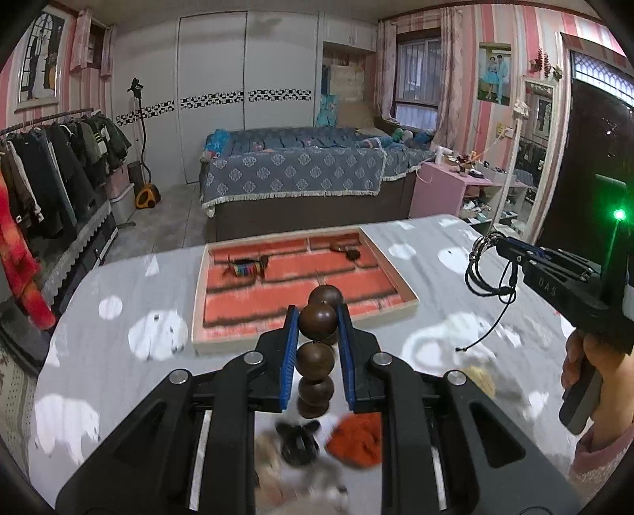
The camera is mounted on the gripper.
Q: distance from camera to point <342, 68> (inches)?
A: 118.5 in
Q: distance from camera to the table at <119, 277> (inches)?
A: 15.6 in
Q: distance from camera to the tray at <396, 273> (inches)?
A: 16.2 in
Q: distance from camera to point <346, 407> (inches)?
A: 9.7 in
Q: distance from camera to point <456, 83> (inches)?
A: 70.0 in
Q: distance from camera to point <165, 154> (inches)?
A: 108.1 in
